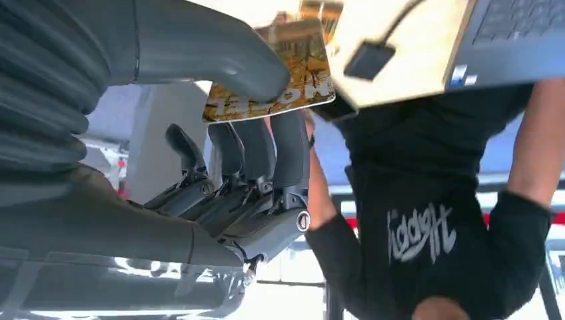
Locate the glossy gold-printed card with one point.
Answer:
[306, 69]

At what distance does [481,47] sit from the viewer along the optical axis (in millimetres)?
507

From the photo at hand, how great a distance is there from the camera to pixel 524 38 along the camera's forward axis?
491 mm

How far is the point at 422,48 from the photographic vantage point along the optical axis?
53.4cm
